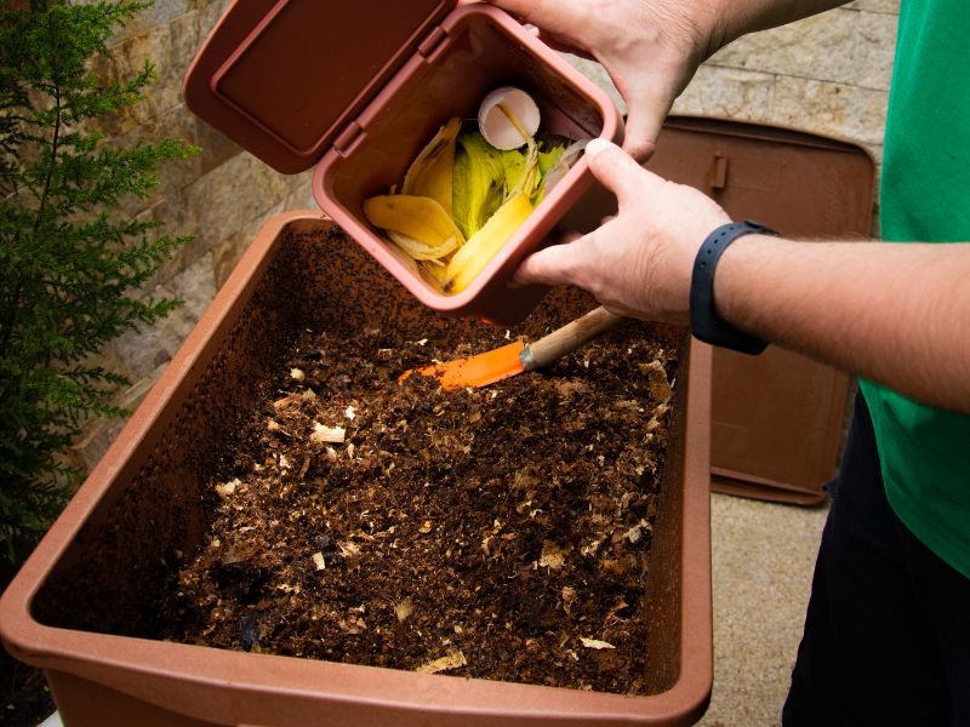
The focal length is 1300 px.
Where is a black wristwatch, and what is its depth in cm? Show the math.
Pixel: (706, 290)
Endpoints: (717, 344), (723, 224)
Apparent span = √((723 − 717)² + (344 − 224)²) = 120 px
Actual span ≈ 6.8 cm
Distance from the camera = focal length × actual span ÷ apparent span = 1300 × 6.8 ÷ 120 = 73.7 cm
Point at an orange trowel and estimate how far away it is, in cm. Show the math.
Pixel: (519, 355)
Endpoints: (400, 382), (621, 319)
Apparent span = √((621 − 400)² + (382 − 319)²) = 230 px
Actual span ≈ 17.6 cm
Distance from the camera = focal length × actual span ÷ apparent span = 1300 × 17.6 ÷ 230 = 99.5 cm
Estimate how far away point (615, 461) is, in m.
0.95
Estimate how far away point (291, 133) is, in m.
0.85
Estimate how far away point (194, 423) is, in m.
0.90
